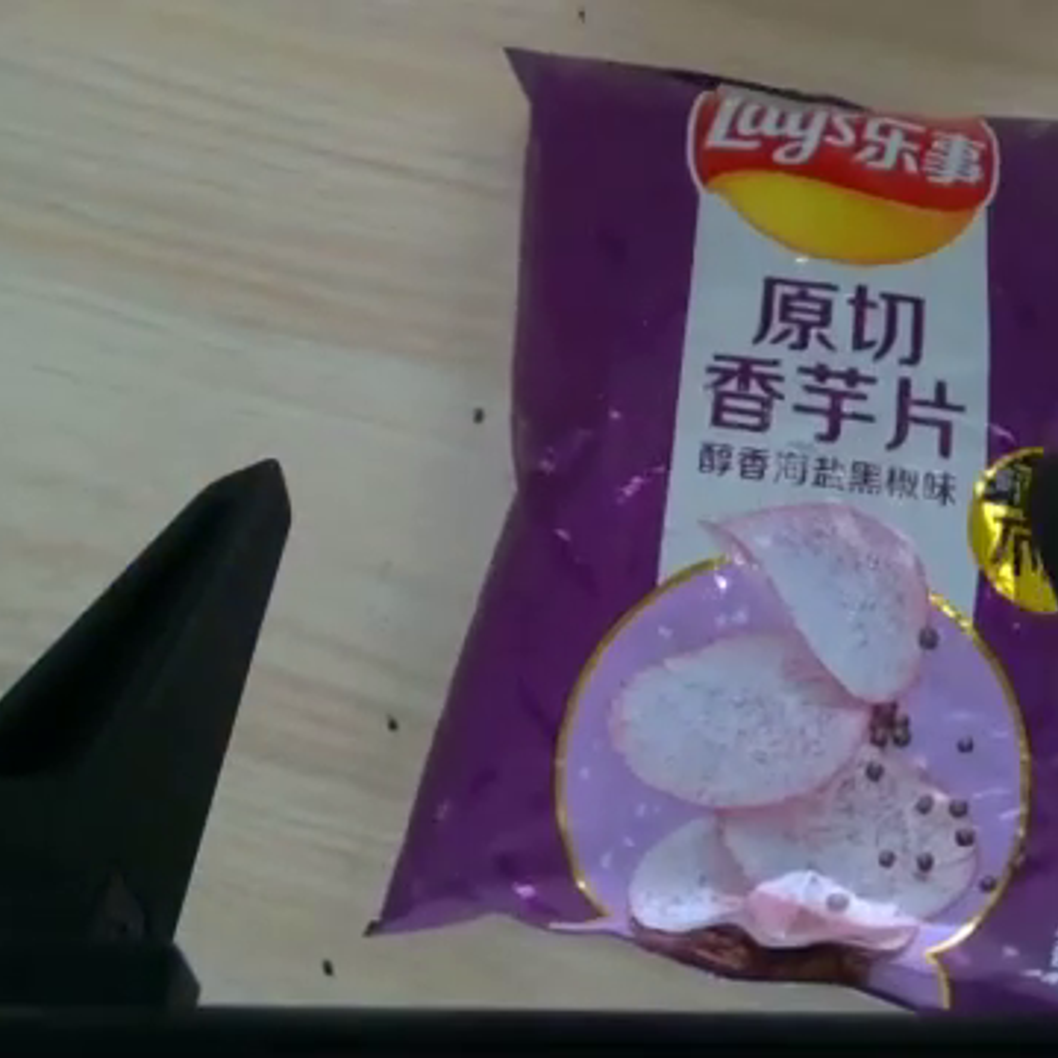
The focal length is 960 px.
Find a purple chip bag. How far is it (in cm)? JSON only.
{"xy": [800, 589], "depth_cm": 19.9}
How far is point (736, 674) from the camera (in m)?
0.197
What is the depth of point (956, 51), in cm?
29.4
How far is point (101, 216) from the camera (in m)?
0.271
